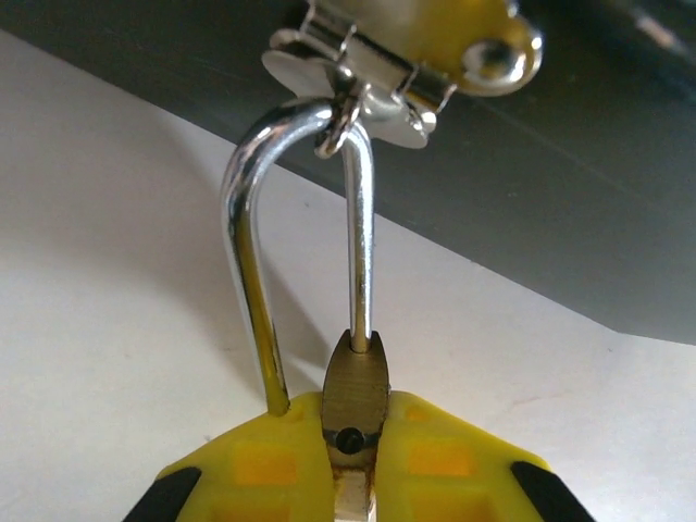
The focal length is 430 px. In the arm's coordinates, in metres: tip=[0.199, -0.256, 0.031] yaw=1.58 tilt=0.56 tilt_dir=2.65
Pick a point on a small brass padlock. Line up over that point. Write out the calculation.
Small brass padlock: pixel (357, 394)
Where the gripper would land: (355, 419)
Gap right in the image ≈ -0.003 m
Gap up in the image ≈ 0.009 m
Image right, in the arm's axes = (cos(yaw), sin(yaw)) = (cos(1.58), sin(1.58)) = (-0.009, 1.000)
Image up, in the arm's axes = (-sin(yaw), cos(yaw)) = (-1.000, -0.009)
Move = gap right × image right + gap up × image up = -0.003 × (-0.009, 1.000) + 0.009 × (-1.000, -0.009) = (-0.009, -0.003) m
Target = tip + move = (0.199, -0.256) + (-0.009, -0.003) = (0.190, -0.259) m
Distance to move = √((-0.009)² + (-0.003)²) = 0.009 m
Lined up before the move (within 0.02 m)? 0.009 < 0.02, so yes
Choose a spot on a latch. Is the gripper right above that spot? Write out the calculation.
Latch: pixel (404, 54)
Where the gripper would land: (355, 419)
Gap right in the image ≈ -0.008 m (measured parallel to the ground, though from here the point appears right of the landing spot)
Gap up in the image ≈ 0.056 m
Image right, in the arm's axes = (cos(yaw), sin(yaw)) = (cos(1.58), sin(1.58)) = (-0.009, 1.000)
Image up, in the arm's axes = (-sin(yaw), cos(yaw)) = (-1.000, -0.009)
Move = gap right × image right + gap up × image up = -0.008 × (-0.009, 1.000) + 0.056 × (-1.000, -0.009) = (-0.056, -0.009) m
Target = tip + move = (0.199, -0.256) + (-0.056, -0.009) = (0.143, -0.265) m
Distance to move = √((-0.056)² + (-0.009)²) = 0.057 m
Lined up (within 0.02 m)? 0.057 ≥ 0.02, so no
